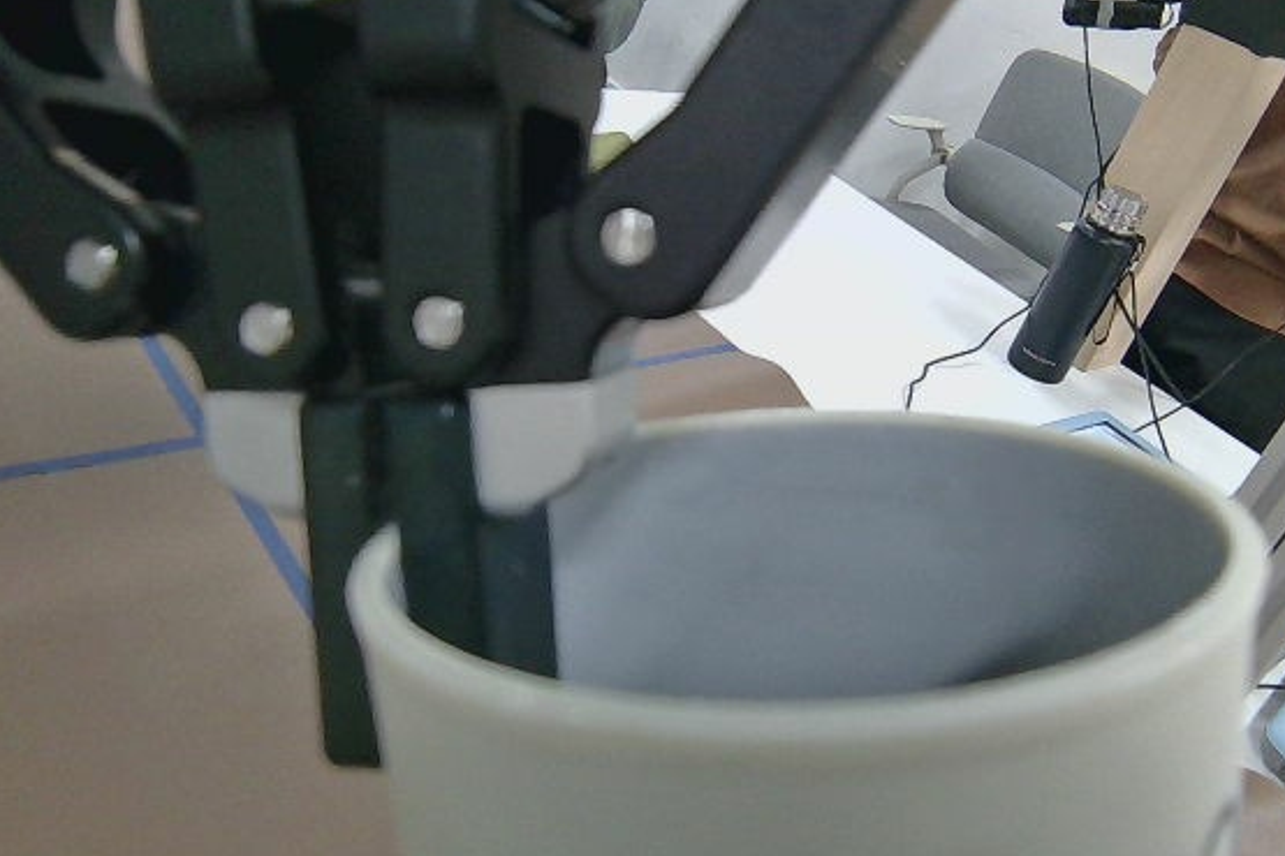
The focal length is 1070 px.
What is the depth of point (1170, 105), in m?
1.169
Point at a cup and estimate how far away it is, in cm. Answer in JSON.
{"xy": [904, 674], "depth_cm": 14.2}
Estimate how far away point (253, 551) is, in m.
0.523
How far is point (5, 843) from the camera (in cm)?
37.4
